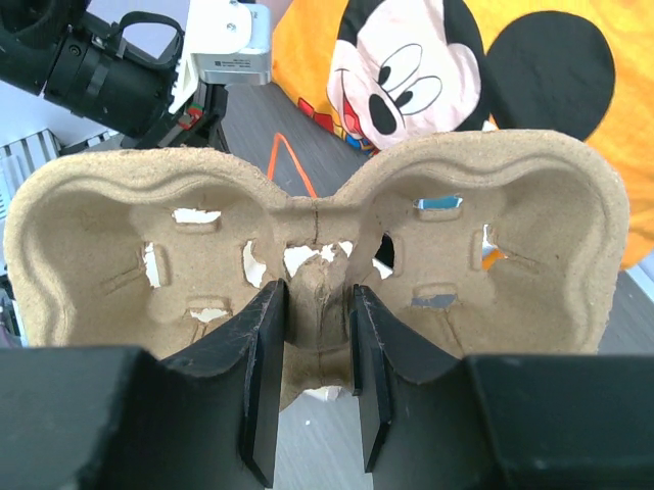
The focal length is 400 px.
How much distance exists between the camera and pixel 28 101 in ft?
2.182

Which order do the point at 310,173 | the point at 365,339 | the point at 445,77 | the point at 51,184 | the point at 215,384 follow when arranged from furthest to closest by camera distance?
the point at 310,173 > the point at 445,77 > the point at 51,184 > the point at 365,339 > the point at 215,384

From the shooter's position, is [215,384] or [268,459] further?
[268,459]

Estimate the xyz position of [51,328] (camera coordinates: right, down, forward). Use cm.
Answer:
(-9.9, 3.0, 14.2)

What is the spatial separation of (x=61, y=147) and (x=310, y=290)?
79.5 cm

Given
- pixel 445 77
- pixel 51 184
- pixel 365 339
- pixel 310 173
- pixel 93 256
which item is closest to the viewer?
pixel 365 339

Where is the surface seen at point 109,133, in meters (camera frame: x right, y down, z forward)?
(-0.399, -0.204, 0.725)

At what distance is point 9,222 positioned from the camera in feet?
0.423

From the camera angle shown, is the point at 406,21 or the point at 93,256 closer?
the point at 93,256

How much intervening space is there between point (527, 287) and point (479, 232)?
29mm

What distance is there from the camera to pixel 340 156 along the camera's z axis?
67.9 cm

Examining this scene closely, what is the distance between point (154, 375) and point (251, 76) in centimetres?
21.7

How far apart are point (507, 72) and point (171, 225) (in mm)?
427

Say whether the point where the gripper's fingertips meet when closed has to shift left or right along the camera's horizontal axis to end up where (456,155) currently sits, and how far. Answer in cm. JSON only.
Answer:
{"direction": "right", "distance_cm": 4.3}

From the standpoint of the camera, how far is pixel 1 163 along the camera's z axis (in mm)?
695

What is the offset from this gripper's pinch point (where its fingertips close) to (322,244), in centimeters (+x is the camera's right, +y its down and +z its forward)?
(0.1, -1.8, -1.4)

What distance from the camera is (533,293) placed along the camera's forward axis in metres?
0.158

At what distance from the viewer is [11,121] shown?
68.2 centimetres

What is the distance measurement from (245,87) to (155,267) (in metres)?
0.650

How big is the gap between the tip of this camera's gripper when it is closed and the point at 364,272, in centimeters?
1.8

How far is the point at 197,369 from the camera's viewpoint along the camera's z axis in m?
0.068

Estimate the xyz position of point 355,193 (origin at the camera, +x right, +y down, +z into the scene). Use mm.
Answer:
(8, -16, 127)

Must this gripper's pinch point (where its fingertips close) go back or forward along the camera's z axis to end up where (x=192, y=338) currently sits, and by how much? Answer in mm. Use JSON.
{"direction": "forward", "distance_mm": 24}

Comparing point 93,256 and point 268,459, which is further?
point 93,256

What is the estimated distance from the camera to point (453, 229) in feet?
0.550

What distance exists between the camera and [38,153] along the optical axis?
701 millimetres

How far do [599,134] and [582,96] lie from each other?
43mm
